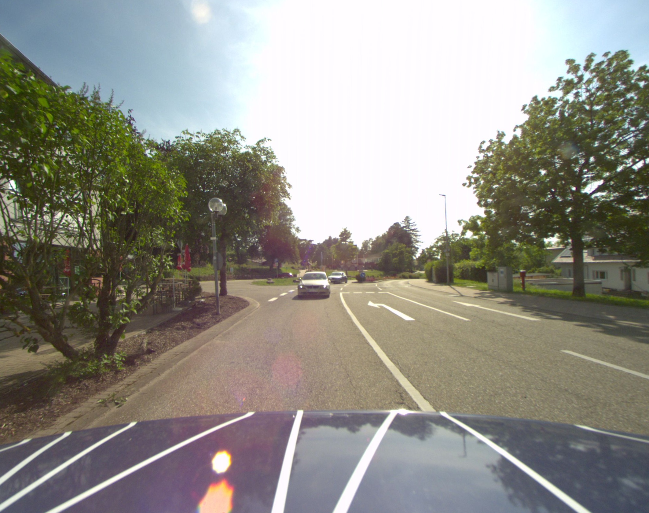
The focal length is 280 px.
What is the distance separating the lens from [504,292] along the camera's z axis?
53.9 feet

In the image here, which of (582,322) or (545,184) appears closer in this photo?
(582,322)

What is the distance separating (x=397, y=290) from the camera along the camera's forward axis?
819 inches

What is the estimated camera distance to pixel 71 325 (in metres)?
3.26

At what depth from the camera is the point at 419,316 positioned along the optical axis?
9.53m

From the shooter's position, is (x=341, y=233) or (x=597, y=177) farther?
(x=341, y=233)

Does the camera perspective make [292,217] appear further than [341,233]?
Yes

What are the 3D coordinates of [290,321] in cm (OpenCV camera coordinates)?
(-113, 208, 873)

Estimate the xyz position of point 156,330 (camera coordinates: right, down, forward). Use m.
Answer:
(-4.18, 1.83, 6.43)

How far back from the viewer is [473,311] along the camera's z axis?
1056 centimetres

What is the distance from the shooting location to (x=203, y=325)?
757cm

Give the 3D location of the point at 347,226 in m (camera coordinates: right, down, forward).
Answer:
(4.22, -5.93, 57.89)

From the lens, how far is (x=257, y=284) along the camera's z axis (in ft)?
93.3

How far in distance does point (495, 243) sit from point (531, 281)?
20828 millimetres

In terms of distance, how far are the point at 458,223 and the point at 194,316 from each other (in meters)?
17.7

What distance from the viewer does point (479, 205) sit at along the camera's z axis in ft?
62.1

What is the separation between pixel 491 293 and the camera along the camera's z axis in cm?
1655

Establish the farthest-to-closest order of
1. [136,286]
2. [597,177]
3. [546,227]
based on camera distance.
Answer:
[597,177]
[546,227]
[136,286]

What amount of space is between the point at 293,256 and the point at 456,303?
5634cm

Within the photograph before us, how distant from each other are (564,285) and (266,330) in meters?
34.3

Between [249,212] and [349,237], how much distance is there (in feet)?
152

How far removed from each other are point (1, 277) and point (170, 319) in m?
5.65

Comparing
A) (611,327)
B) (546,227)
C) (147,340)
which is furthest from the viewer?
(546,227)
